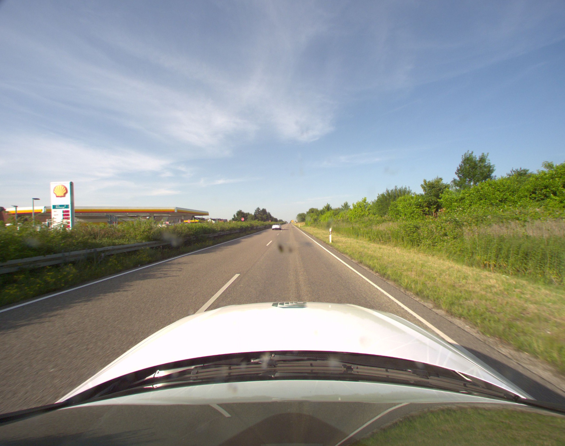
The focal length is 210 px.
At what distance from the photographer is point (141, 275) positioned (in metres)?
6.38

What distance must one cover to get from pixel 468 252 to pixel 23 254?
13971mm

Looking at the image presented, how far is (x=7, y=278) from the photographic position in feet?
15.4

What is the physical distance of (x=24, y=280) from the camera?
16.1 ft

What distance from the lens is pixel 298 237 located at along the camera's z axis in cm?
2277

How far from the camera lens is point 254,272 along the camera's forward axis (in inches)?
262

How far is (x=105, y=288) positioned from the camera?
5.13m

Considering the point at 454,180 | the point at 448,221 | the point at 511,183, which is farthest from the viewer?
the point at 454,180

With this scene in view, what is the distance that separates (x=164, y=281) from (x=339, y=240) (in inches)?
548

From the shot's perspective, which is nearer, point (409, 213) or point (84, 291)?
point (84, 291)

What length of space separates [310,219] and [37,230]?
68176 mm

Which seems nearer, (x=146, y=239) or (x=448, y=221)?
(x=146, y=239)

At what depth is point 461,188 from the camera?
73.8ft

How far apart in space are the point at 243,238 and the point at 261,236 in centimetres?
267

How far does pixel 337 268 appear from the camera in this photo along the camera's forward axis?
22.7ft

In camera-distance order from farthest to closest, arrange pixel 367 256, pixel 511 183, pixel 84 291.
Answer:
pixel 511 183, pixel 367 256, pixel 84 291

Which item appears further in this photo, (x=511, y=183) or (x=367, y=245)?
(x=511, y=183)

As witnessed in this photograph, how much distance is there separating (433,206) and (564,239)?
22.7m

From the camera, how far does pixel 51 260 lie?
568 cm

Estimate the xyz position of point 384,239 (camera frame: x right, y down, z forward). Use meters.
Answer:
(7.16, 1.28, 15.42)

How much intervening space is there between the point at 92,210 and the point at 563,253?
2145 inches

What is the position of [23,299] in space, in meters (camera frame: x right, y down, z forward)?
(-5.44, 1.60, 4.37)

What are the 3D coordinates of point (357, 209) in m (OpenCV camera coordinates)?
(14.39, -2.37, 42.83)
